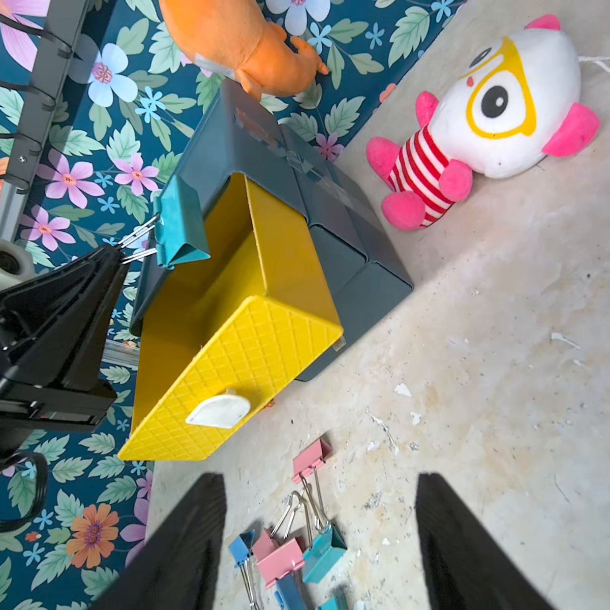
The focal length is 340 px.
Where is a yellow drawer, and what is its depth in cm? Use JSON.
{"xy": [243, 321], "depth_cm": 17.9}
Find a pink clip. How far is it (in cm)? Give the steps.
Location: (314, 454)
Edge pixels: (292, 477), (327, 444)
Size in pixels = sqrt((327 - 292)^2 + (477 - 444)^2) = 48 px
Actual size: about 5.7 cm
Distance from the camera = focal length * actual size / size in pixels = 340 * 5.7 / 48 = 40.4 cm
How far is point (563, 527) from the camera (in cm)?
21.7
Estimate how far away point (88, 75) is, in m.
0.463
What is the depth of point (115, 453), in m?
0.814
